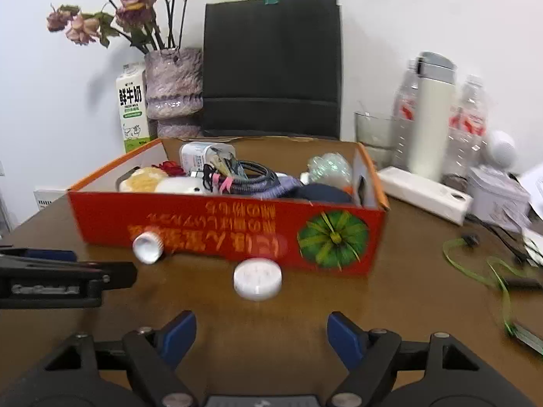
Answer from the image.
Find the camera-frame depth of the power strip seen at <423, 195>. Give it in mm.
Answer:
Its depth is about 349 millimetres.
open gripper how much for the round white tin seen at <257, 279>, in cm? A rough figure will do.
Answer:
roughly 4 centimetres
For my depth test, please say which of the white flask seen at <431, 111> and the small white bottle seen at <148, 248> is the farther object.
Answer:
Farther: the white flask
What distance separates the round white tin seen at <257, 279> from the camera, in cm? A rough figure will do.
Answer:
Roughly 23 centimetres.
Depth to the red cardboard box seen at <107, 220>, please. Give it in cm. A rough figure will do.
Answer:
It's roughly 27 centimetres from the lens.
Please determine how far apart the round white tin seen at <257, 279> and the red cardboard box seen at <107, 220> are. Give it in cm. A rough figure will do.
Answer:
roughly 17 centimetres
